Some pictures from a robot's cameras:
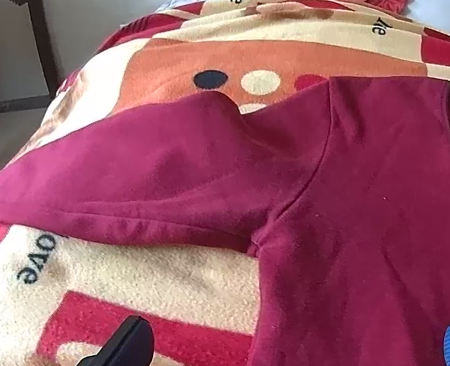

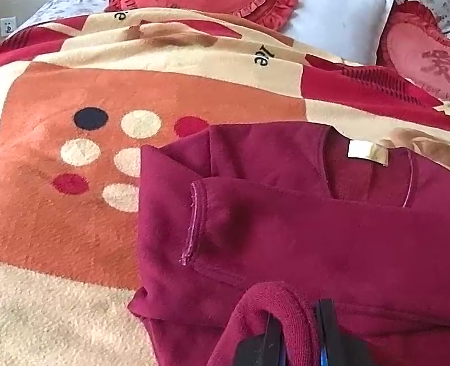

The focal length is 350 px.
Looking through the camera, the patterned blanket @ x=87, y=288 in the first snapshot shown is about 8.5 inches away.
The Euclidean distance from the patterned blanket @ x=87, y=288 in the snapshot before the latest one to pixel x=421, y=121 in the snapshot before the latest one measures 11.7 inches.
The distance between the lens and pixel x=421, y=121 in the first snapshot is 10.6 inches.
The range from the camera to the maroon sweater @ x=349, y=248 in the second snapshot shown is 10.9 inches.
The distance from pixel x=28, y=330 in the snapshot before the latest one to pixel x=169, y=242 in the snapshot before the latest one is 4.5 inches.
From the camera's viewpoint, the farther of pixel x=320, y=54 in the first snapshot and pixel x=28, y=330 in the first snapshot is pixel x=320, y=54 in the first snapshot.
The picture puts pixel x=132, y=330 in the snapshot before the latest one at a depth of 3.8 inches.
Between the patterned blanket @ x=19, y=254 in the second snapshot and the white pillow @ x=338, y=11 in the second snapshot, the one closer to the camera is the patterned blanket.
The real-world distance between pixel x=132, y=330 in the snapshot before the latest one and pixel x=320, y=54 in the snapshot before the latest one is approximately 13.3 inches.
